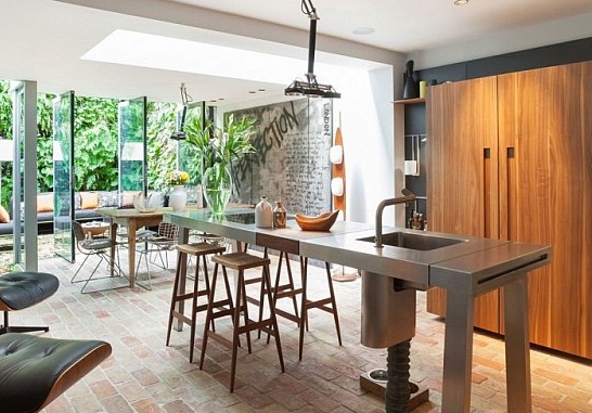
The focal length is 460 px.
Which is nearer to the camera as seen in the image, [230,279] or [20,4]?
[20,4]

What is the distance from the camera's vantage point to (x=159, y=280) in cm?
580

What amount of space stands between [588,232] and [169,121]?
7095 millimetres

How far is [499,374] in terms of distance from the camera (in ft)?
10.7

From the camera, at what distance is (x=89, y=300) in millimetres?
4889

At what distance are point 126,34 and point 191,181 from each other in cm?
431

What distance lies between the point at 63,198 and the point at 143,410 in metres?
5.10

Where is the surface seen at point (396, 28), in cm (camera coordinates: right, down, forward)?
(96, -171, 428)

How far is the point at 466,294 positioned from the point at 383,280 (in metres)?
0.57

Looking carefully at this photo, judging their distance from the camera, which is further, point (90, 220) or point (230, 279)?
point (90, 220)

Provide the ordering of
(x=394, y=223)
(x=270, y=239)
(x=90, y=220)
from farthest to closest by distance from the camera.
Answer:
(x=90, y=220) > (x=394, y=223) > (x=270, y=239)

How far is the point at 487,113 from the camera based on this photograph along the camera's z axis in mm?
3809

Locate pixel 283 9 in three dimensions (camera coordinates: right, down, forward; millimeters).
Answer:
(-108, -1660, 3715)

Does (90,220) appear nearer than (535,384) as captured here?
No

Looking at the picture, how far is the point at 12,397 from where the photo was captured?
2.06m

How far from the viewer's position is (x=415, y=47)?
16.4ft

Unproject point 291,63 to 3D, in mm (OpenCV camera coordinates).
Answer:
(-76, -2058, 6395)

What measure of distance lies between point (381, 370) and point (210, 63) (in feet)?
14.1

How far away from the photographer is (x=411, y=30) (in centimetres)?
436

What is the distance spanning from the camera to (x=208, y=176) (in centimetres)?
633

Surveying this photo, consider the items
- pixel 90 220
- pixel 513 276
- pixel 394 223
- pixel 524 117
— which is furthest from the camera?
pixel 90 220

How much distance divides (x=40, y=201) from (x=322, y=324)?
636 centimetres

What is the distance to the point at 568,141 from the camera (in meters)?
3.38
